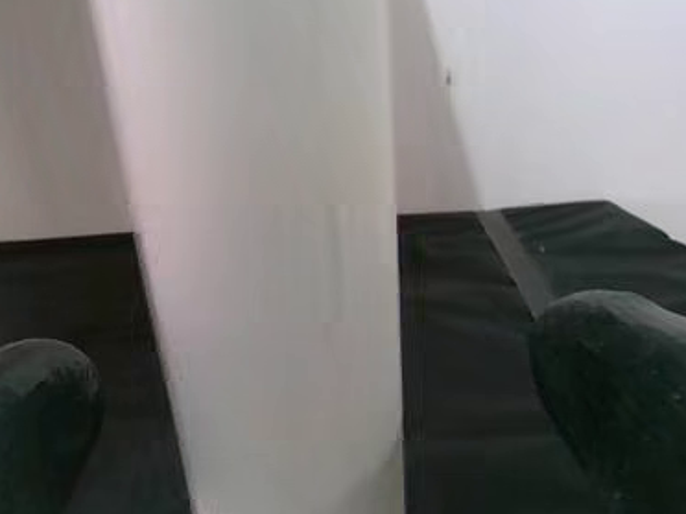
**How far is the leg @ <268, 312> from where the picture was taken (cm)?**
The depth is 8.3 cm.

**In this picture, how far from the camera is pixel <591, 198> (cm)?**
Its depth is about 64.6 cm.

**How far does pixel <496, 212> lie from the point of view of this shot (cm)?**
Looks like 65.3 cm.

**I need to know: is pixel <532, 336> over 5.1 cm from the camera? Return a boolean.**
True

